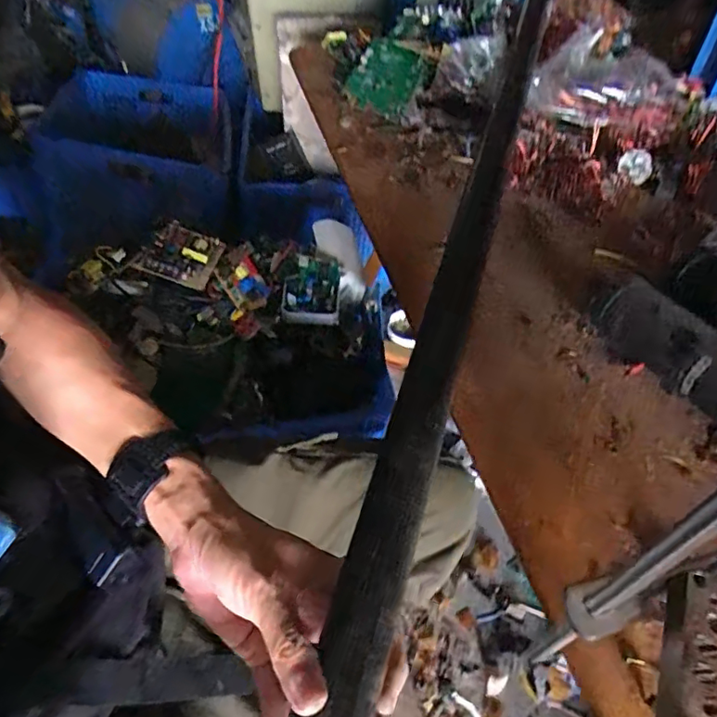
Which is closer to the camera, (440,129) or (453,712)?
(440,129)

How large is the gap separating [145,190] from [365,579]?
124.7 centimetres

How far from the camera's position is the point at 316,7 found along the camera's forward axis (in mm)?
1380

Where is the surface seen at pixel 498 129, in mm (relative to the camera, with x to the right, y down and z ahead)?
(176, -288, 677)

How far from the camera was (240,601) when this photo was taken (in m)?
0.28

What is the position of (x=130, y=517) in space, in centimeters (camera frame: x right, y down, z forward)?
(-15.2, 10.6, 35.9)

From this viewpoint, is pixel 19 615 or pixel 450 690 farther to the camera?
pixel 450 690

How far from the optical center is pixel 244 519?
0.33 metres

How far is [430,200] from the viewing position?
0.62m

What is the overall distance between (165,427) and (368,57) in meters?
0.64

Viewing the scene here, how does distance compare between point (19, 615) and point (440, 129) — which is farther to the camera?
point (440, 129)

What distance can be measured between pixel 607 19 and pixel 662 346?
640mm

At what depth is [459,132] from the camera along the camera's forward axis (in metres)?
0.72

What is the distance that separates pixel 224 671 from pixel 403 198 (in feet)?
1.66

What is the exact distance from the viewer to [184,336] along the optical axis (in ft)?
2.61

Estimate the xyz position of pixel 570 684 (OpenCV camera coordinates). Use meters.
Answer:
(0.361, 0.553, 0.912)

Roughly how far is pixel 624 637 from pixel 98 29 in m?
2.23

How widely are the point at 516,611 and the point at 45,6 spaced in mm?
2337

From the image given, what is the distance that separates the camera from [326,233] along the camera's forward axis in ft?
3.42

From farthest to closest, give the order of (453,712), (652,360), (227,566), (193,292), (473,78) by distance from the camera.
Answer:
(453,712), (193,292), (473,78), (652,360), (227,566)

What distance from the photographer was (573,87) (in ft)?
2.19

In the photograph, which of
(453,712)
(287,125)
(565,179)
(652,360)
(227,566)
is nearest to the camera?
(227,566)

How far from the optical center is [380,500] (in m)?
0.34
